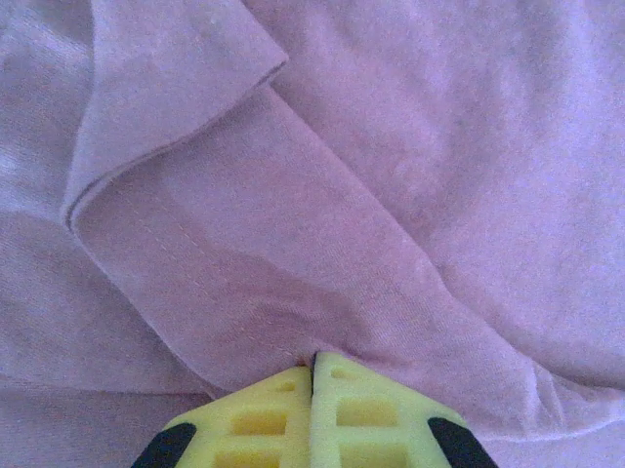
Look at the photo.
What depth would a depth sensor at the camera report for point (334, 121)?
101 mm

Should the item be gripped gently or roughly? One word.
Gently

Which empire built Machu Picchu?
Machu Picchu was built by the Inca Empire.

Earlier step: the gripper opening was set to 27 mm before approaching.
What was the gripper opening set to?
27 mm

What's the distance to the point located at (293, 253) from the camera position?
99 mm

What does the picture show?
A yellow gripper is pinching or touching a folded, crumpled piece of pinkish-purple fabric.

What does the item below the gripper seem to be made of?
It seems to be made of soft woven or knitted cloth.

